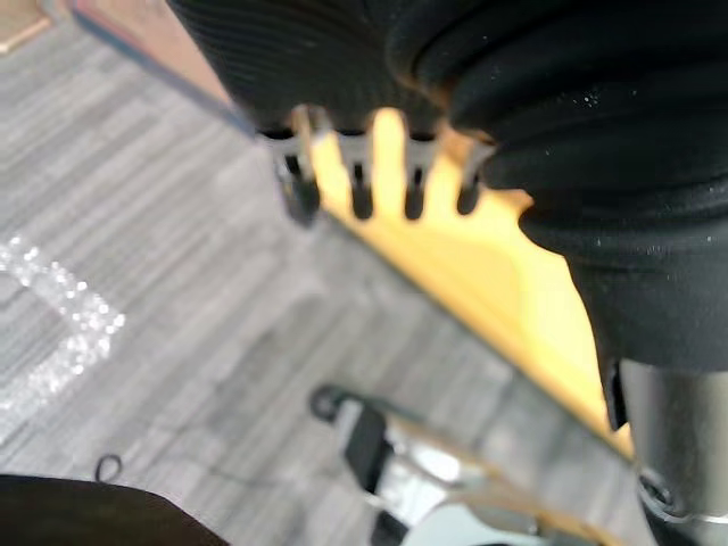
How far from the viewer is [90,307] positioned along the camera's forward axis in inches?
23.61

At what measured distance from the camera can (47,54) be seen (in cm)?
74.1

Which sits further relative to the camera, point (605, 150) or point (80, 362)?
point (80, 362)

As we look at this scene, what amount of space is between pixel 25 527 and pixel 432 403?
54.4 centimetres

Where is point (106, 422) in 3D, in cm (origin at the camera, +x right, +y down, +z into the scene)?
(-43.1, 21.9, 54.4)

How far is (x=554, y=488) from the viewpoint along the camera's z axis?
60.3cm

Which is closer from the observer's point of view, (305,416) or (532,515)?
(532,515)

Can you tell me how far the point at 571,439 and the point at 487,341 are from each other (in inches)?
9.01

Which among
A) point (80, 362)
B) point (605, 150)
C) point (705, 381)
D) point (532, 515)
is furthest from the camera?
point (80, 362)

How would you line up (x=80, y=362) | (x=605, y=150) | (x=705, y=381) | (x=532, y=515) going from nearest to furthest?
(x=605, y=150) → (x=705, y=381) → (x=532, y=515) → (x=80, y=362)

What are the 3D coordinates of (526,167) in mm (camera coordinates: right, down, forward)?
(35, -28, 81)

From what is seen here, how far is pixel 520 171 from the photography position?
82 mm

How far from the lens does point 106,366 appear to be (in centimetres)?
57.2

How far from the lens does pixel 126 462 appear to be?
530 mm

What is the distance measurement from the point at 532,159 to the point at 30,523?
0.786ft

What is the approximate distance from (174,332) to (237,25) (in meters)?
0.64

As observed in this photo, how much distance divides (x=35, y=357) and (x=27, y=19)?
79.2 cm

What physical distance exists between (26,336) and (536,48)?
820 mm

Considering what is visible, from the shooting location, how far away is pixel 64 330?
1.920ft

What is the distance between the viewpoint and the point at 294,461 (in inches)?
22.09

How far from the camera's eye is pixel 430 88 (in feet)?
0.27

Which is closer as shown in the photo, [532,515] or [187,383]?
[532,515]

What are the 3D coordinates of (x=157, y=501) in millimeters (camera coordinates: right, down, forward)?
(-134, 132, 209)
